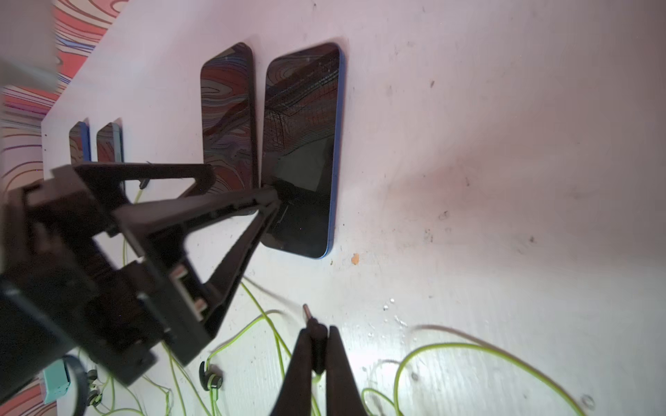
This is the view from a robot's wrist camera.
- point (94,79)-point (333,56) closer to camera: point (333,56)
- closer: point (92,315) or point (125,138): point (92,315)
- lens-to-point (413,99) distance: 14.9 cm
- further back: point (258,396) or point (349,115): point (258,396)
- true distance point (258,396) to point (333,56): 28.1 cm
